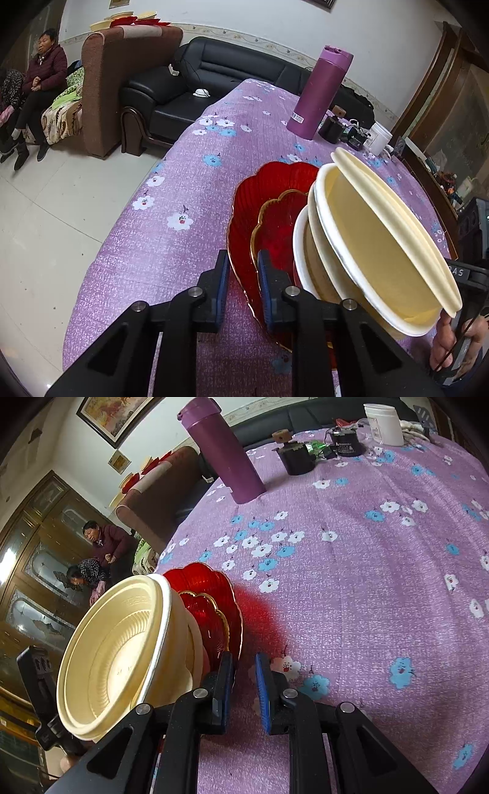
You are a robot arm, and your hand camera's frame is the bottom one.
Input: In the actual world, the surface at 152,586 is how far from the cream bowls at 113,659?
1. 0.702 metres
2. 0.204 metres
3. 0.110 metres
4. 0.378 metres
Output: 3
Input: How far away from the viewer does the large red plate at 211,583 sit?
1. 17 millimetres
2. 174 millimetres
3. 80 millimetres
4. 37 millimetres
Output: 2
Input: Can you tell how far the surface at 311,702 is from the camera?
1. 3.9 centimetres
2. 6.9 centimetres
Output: 2
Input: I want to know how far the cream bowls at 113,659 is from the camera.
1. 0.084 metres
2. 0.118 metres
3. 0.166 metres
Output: 3
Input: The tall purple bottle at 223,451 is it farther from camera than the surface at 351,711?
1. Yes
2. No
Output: 1
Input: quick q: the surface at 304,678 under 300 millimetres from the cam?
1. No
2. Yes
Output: 2
